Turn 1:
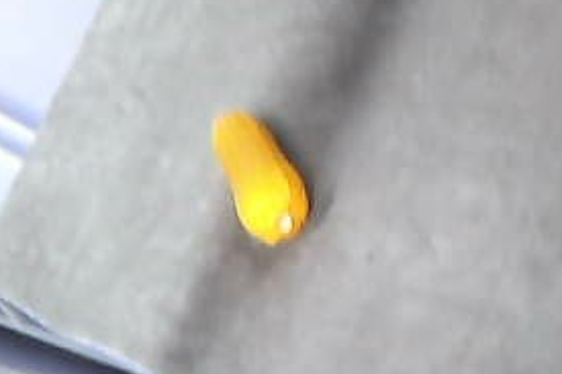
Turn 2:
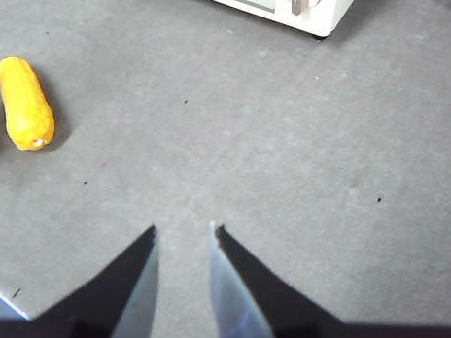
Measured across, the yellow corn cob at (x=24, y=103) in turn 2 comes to 1.7 in.
